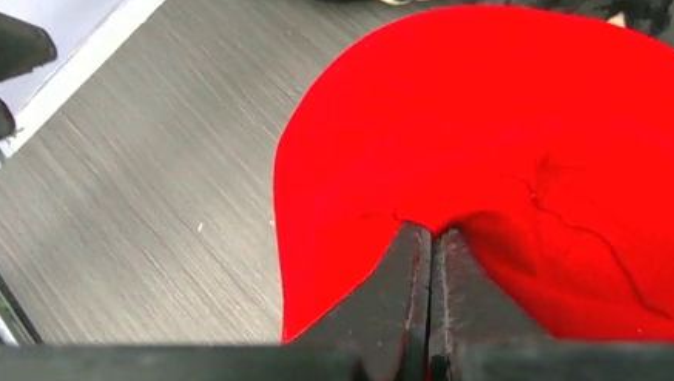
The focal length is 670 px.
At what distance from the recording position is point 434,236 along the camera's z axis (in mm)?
132

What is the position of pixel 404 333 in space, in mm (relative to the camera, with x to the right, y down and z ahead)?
(9, 18, 83)

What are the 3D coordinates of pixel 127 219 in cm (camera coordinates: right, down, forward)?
(-18.5, 2.5, 64.1)

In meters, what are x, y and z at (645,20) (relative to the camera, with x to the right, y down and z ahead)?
(0.214, -0.118, 0.432)

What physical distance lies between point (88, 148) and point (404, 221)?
59.8cm

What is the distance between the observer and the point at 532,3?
0.438 metres

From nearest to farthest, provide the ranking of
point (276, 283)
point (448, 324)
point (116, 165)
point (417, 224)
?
point (448, 324) < point (417, 224) < point (276, 283) < point (116, 165)

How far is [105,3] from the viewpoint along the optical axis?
77.0 centimetres

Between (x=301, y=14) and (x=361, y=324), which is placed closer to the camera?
(x=361, y=324)

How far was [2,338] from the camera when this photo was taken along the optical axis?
25.75 inches

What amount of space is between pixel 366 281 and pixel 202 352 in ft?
0.231

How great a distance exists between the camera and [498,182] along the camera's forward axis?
5.60 inches

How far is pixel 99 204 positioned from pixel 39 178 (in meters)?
0.082

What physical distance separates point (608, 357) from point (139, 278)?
2.020 ft

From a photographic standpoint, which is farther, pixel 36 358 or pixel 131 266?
pixel 131 266

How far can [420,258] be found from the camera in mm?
116

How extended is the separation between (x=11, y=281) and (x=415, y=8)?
44.8 cm

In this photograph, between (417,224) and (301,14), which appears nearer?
(417,224)

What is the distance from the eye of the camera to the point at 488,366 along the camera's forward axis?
3.5 centimetres

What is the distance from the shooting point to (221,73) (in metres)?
0.648

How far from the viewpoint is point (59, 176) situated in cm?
68.6

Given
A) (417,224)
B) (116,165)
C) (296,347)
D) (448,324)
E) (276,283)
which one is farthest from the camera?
(116,165)
